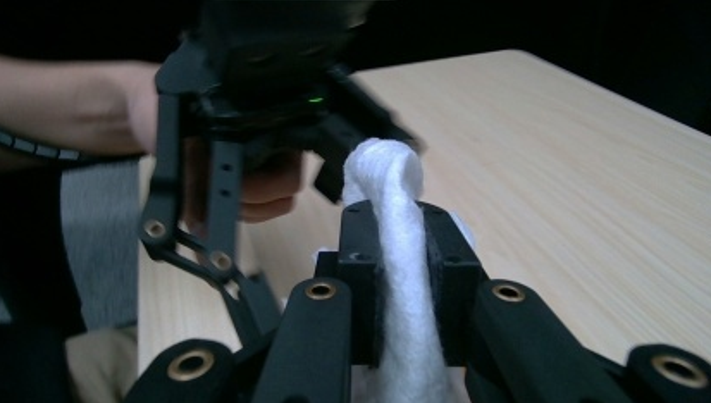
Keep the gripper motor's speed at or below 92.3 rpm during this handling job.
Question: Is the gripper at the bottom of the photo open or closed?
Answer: Closed on white fabric

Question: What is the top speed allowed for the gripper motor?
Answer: 92.3 rpm

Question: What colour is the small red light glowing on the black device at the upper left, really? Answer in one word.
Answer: Green

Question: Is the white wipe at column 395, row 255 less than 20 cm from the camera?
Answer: yes

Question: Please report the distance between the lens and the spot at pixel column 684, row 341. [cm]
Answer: approx. 23.4 cm

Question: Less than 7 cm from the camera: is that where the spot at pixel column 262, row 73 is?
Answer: no

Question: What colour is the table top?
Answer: Light wood or beige

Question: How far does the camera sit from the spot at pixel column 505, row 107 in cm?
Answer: approx. 48.3 cm

